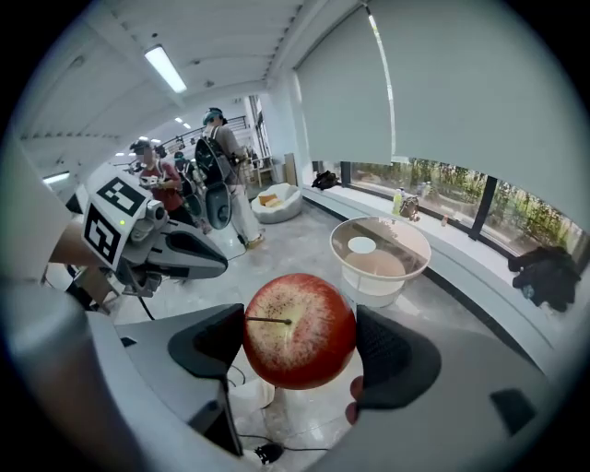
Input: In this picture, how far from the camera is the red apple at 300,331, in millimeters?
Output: approximately 63 millimeters
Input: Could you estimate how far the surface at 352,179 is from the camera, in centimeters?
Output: approximately 206.6 centimeters
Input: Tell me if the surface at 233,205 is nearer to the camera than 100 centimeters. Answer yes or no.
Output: no
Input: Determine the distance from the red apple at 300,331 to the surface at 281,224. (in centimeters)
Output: approximately 229.8 centimeters
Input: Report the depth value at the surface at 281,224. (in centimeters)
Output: approximately 233.1 centimeters
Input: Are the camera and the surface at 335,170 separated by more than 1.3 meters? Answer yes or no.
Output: yes
